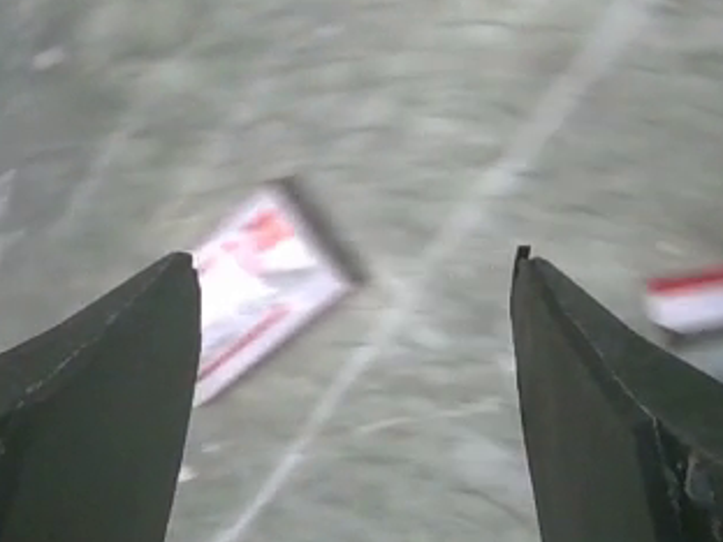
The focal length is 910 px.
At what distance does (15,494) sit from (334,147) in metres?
0.198

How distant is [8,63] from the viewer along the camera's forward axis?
0.297 m

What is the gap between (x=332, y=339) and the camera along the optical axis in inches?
11.13

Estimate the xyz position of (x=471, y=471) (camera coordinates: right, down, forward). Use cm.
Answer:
(3.3, 5.9, 27.8)

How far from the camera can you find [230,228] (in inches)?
10.76

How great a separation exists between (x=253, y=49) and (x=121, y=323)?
0.175 meters

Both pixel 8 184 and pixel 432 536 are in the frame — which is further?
pixel 8 184

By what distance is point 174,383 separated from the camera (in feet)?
0.442

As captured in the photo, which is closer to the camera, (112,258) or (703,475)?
(703,475)

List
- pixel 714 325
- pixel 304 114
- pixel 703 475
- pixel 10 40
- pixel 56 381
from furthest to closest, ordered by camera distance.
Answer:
pixel 10 40
pixel 304 114
pixel 714 325
pixel 56 381
pixel 703 475

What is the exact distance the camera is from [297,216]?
0.909ft

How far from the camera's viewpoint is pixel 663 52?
9.30 inches

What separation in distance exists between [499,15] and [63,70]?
14.2 centimetres

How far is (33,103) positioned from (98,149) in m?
0.028

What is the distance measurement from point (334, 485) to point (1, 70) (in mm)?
173

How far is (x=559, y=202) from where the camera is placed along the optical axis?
9.97 inches

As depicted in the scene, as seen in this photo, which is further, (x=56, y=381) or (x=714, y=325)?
(x=714, y=325)

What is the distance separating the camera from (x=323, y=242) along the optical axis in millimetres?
277

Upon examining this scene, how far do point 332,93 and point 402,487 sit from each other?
12.1 centimetres

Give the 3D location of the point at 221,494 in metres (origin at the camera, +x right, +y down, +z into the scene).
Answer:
(-0.045, 0.071, 0.306)

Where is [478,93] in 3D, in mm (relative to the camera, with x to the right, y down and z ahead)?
(33, -50, 253)

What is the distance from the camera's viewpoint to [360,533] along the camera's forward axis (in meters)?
0.294

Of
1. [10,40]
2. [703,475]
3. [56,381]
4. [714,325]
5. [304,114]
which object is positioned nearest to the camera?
[703,475]
